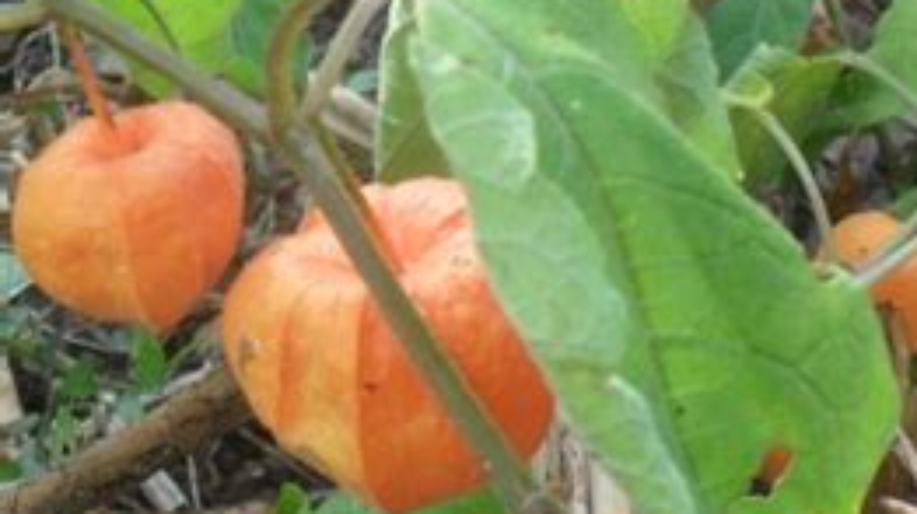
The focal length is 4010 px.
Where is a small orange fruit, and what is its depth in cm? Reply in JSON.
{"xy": [362, 361], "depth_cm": 53.9}
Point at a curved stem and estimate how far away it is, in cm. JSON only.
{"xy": [516, 484], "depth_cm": 55.3}
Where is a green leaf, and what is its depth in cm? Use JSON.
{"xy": [666, 305], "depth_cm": 50.9}
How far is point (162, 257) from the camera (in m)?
0.62
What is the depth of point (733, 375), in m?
0.52
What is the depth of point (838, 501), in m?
0.56
